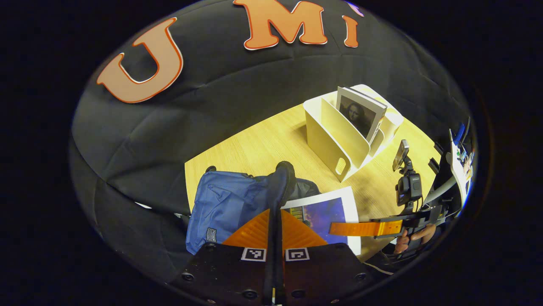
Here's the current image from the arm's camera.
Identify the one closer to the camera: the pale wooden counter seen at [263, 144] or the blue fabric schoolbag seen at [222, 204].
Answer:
the blue fabric schoolbag
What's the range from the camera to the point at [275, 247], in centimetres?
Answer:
around 7.5cm
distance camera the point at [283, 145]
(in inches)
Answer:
around 21.2in
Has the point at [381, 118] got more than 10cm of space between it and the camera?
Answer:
yep
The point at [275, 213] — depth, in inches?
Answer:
around 5.1in
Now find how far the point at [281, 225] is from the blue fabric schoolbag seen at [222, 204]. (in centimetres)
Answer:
around 27.1cm
